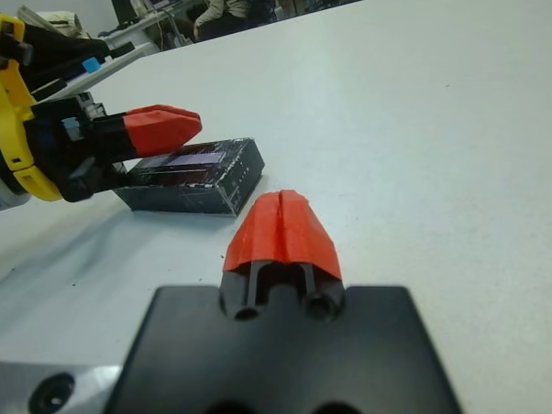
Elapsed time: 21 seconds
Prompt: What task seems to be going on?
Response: Handling a dark box.

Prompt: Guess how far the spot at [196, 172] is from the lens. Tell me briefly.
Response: Looks like 19.1 cm.

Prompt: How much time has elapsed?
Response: 21 seconds

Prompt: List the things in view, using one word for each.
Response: Grippers, box, table, person

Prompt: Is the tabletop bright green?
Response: No, it's white.

